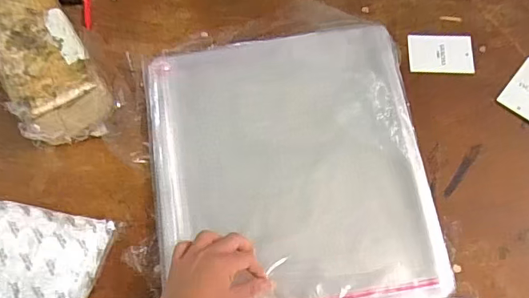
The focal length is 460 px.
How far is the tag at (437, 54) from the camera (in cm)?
65.5
